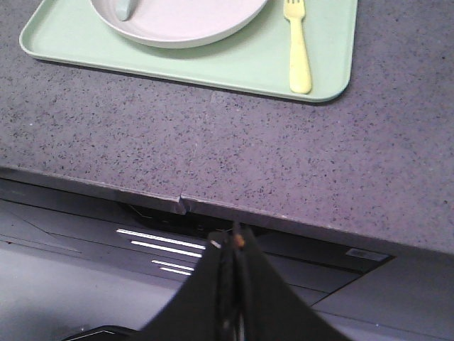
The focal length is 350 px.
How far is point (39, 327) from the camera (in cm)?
103.5
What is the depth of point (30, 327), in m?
1.035
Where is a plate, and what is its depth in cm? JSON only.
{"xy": [171, 24], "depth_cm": 41.9}
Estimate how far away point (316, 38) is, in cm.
40.0
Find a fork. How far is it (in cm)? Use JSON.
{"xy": [291, 15], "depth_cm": 41.2}
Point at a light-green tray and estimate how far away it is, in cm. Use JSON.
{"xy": [65, 32], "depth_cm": 42.2}
